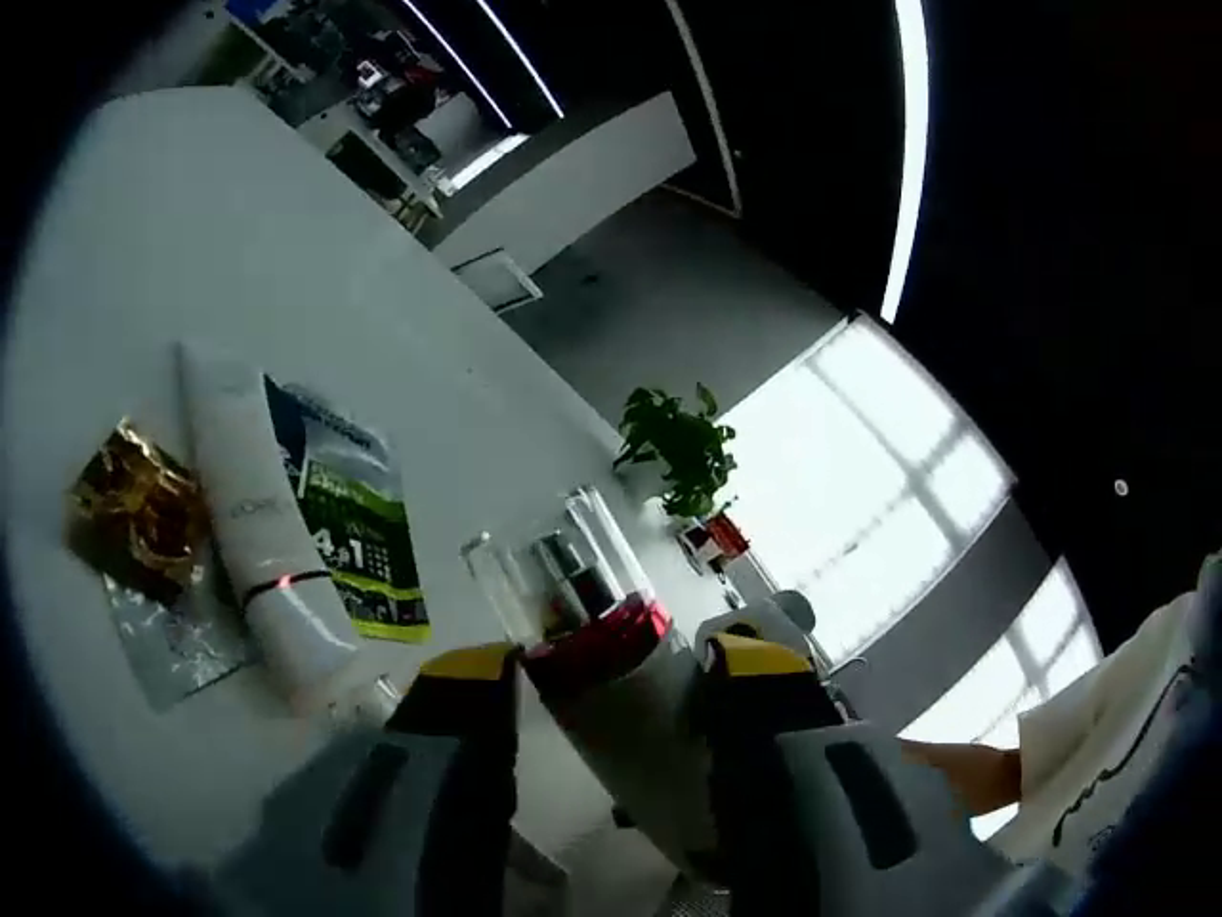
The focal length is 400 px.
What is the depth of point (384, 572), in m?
0.185
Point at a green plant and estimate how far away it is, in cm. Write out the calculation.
Position in the image: (676, 438)
Edges: (671, 396), (677, 514)
Size in the image = sqrt((677 - 671)^2 + (514 - 396)^2) = 118 px
Physical size: about 32.6 cm
Distance from the camera = focal length * physical size / size in the image = 400 * 32.6 / 118 = 110.5 cm
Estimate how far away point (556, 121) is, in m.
2.297
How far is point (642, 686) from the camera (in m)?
0.091
